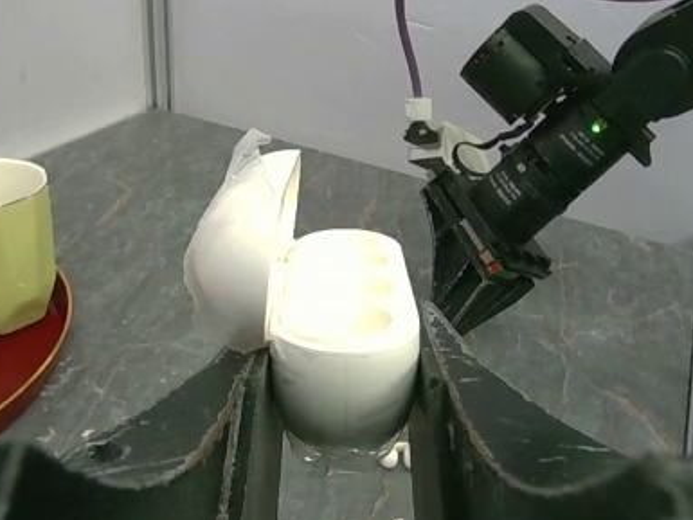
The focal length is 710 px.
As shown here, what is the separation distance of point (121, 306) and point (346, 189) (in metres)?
0.307

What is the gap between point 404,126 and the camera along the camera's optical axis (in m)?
0.858

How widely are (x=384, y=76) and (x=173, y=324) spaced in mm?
432

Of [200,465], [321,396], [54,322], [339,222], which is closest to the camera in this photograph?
[200,465]

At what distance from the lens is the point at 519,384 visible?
1.732 ft

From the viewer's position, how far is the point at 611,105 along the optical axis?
1.402 ft

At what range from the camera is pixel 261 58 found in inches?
35.64

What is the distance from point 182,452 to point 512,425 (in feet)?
0.127

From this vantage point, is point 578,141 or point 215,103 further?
point 215,103

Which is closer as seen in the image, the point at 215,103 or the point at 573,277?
the point at 573,277

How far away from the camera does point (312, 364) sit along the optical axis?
0.104 m

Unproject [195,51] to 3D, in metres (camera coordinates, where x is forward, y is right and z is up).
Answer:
(0.947, -0.205, 0.283)

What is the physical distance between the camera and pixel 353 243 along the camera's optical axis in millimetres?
137

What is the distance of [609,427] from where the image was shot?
495 mm

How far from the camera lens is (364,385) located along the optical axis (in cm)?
10.5

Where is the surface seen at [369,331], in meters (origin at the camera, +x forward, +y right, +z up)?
(0.107, 0.004, -0.011)

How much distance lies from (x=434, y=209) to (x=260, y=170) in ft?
1.341

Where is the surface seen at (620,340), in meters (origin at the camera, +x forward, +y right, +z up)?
(0.583, 0.227, -0.067)

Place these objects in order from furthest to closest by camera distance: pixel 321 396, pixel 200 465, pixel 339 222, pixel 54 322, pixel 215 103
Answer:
pixel 215 103 → pixel 339 222 → pixel 54 322 → pixel 321 396 → pixel 200 465

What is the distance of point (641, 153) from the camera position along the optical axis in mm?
440

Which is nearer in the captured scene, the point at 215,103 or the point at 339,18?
the point at 339,18

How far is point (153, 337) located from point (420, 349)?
1.491ft

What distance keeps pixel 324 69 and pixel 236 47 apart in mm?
132
